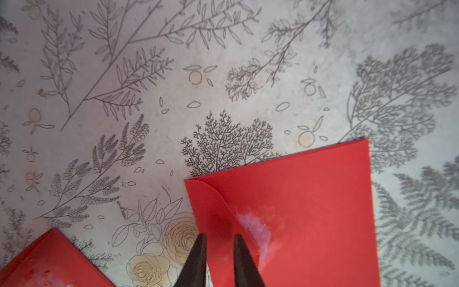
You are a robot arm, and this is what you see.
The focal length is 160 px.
### In this picture, how far from the camera is the red envelope located at <295, 201>? (Unit: inches) Number only.
4.0

### Aligning with the red envelope located at <295, 201>. Lateral correction? Vertical correction? (Unit: inches) Number only. Use signs: + is right and up.
[+1.8, +0.6]

